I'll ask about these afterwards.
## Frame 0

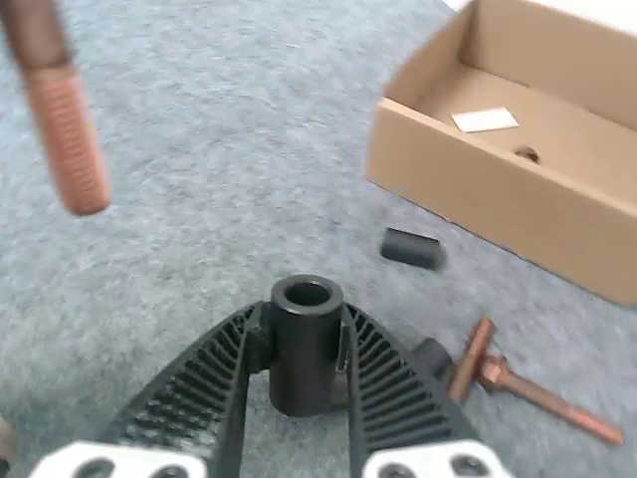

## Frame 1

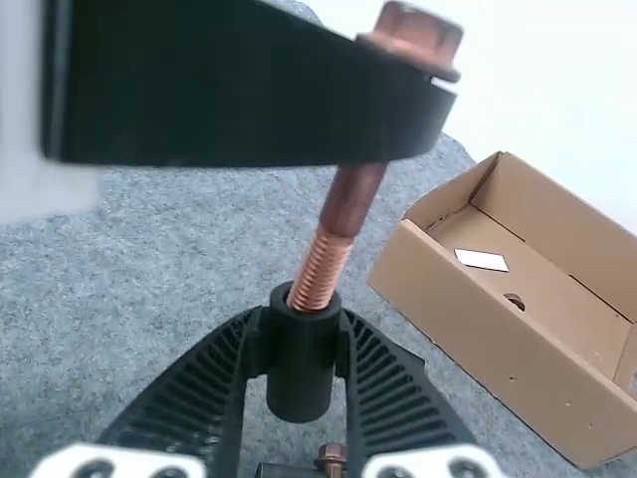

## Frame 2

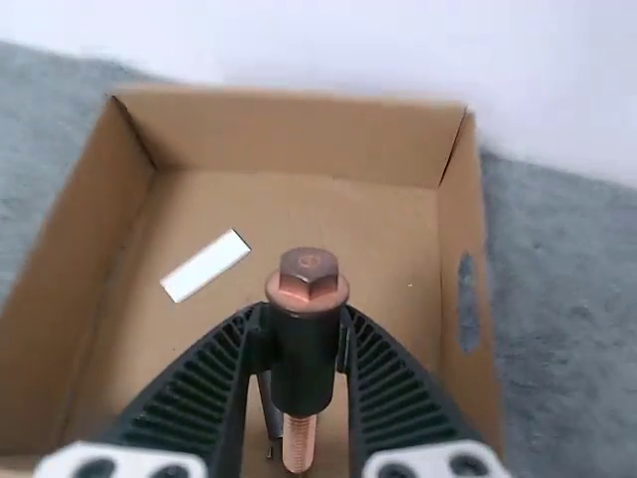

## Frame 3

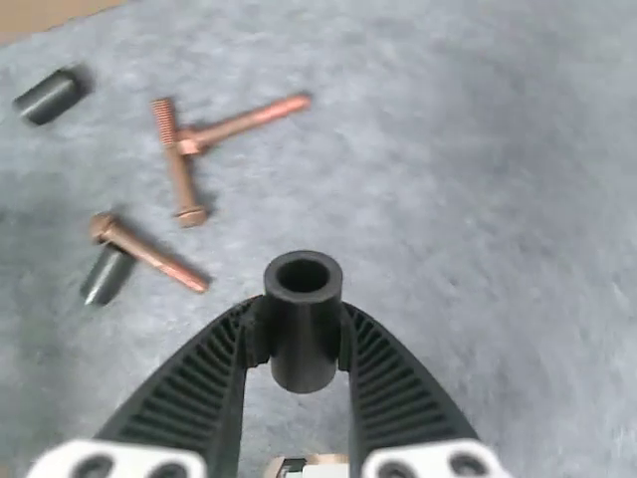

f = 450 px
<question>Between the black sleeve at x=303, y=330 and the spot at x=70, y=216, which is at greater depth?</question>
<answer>spot at x=70, y=216</answer>
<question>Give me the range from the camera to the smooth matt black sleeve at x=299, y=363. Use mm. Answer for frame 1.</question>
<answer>120</answer>
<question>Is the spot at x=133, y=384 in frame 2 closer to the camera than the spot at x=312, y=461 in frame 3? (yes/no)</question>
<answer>Yes</answer>
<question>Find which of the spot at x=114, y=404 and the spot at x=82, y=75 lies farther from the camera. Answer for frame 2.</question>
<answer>spot at x=82, y=75</answer>
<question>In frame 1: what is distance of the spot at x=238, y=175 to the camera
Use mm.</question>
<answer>379</answer>
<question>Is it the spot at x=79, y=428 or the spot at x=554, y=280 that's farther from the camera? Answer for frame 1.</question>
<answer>spot at x=554, y=280</answer>
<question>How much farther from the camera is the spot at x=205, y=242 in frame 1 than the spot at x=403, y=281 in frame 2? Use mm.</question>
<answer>57</answer>
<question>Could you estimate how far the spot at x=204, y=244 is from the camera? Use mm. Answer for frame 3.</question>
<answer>270</answer>
